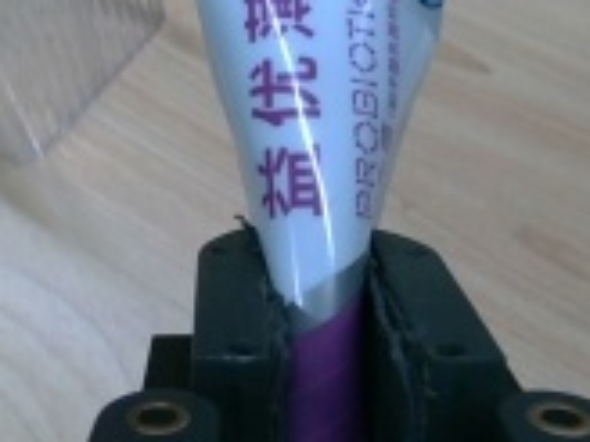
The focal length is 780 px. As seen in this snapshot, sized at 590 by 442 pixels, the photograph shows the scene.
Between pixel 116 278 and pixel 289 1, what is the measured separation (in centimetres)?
16.9

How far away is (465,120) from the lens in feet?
0.893

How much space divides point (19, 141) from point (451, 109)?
0.475 feet

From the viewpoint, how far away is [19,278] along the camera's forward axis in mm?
240

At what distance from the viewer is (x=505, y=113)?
27.4 cm

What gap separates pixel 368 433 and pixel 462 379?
0.020m

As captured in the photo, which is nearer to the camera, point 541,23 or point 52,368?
point 52,368

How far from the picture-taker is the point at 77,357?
0.750 feet

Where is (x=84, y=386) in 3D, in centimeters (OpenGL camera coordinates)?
(-6.2, -4.9, -22.4)

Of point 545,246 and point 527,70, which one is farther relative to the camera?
point 527,70

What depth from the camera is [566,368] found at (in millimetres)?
232

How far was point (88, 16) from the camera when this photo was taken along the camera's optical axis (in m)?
0.240

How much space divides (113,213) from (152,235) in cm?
1.6

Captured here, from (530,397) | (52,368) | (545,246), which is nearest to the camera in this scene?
(530,397)

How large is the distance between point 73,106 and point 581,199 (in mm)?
170

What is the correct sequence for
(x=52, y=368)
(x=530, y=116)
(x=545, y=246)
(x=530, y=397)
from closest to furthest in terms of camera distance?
(x=530, y=397) < (x=52, y=368) < (x=545, y=246) < (x=530, y=116)

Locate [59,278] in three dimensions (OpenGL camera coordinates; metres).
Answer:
(-0.074, -0.018, -0.240)

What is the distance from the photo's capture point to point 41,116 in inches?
9.72

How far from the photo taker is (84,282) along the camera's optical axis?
0.787 feet

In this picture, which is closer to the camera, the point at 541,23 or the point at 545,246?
the point at 545,246

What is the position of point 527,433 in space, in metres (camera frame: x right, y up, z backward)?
(0.020, -0.019, -0.069)

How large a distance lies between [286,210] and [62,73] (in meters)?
0.178

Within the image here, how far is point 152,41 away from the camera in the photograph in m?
0.284
